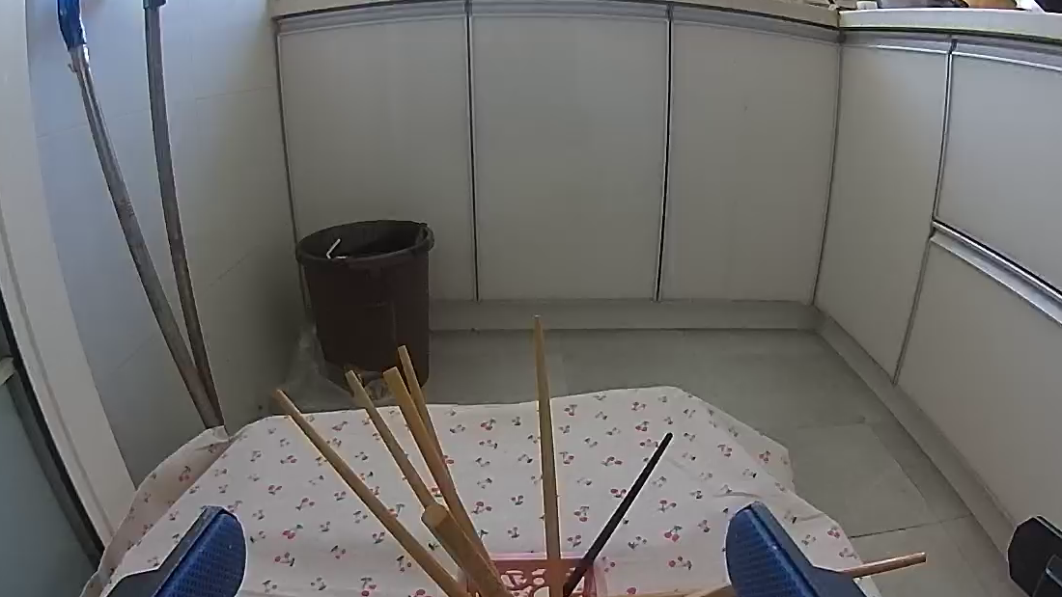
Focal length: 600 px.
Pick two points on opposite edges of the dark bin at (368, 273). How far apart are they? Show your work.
Physical span ≈ 21.5 cm
Opposite edges: (309, 301), (427, 301)
Span in pixels = 427 - 309 = 118 px
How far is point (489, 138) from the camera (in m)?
1.142
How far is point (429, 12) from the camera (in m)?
1.028
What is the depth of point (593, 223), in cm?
121.9
